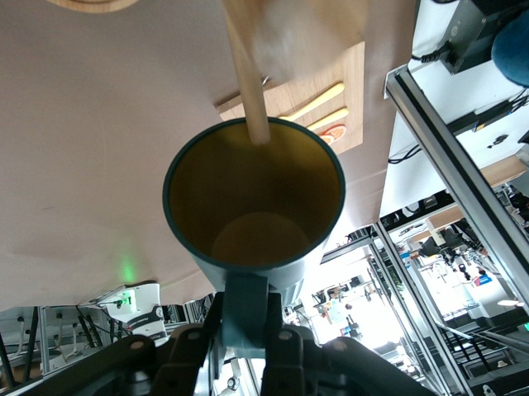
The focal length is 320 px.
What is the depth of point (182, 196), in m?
0.15
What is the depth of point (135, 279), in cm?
110.6
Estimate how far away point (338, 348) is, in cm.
10.7
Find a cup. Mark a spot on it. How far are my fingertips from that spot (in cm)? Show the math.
Where the fingertips would meet: pixel (247, 322), depth ≈ 16.4 cm
Cup: pixel (254, 210), depth ≈ 19.9 cm
Ahead = object depth − fingertip depth = 19.9 − 16.4 = 3.5 cm
Right of the fingertips ≈ 0.2 cm
Down from the fingertips ≈ -5.6 cm
Distance = √(ahead² + right² + down²) = √(3.5² + 0.2² + (-5.6)²) = 6.6 cm
